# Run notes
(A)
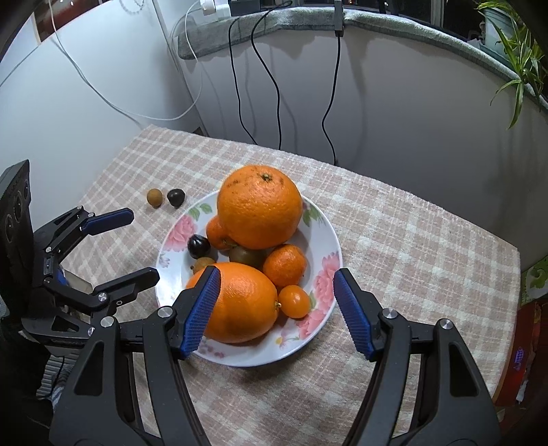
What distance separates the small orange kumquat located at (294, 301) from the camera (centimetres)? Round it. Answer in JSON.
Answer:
{"answer_cm": 15}
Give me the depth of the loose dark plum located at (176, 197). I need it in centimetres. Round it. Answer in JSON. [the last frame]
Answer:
{"answer_cm": 26}
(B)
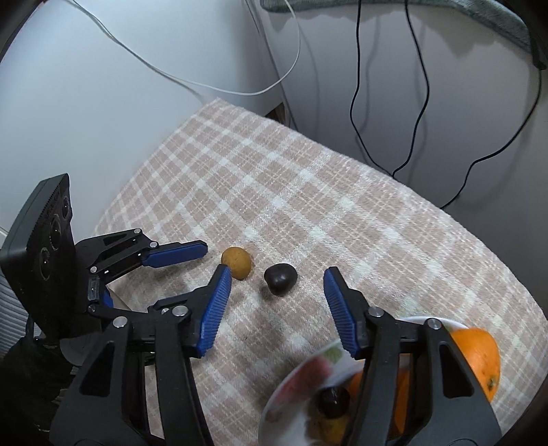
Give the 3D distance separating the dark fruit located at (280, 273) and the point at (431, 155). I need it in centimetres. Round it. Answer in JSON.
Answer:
{"answer_cm": 33}
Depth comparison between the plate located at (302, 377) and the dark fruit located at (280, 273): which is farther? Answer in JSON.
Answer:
{"answer": "dark fruit"}
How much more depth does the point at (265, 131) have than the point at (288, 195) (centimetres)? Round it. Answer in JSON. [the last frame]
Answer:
{"answer_cm": 5}
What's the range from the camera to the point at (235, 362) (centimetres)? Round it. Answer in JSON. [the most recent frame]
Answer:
{"answer_cm": 14}
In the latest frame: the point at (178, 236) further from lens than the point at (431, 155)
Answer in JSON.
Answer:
{"answer": false}
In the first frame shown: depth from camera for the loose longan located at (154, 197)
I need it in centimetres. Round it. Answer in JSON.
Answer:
{"answer_cm": 27}
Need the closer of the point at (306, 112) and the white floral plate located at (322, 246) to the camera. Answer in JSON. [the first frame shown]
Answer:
{"answer": "white floral plate located at (322, 246)"}
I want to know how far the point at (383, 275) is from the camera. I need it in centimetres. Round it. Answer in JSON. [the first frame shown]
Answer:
{"answer_cm": 18}
